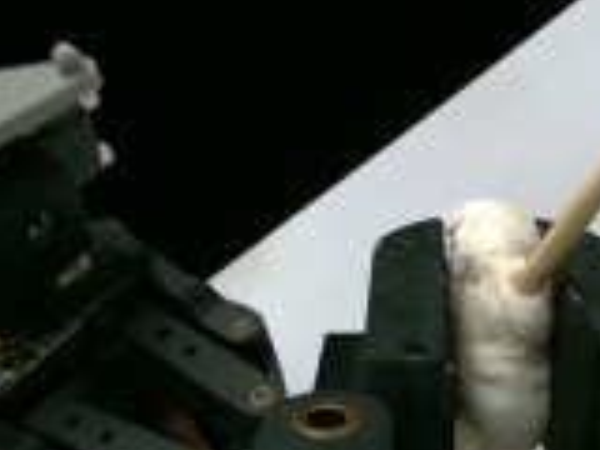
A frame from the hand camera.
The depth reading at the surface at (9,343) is 0.190 m.
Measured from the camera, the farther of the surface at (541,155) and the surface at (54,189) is the surface at (541,155).
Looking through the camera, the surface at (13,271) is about 0.184 m away.
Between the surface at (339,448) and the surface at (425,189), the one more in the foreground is the surface at (339,448).
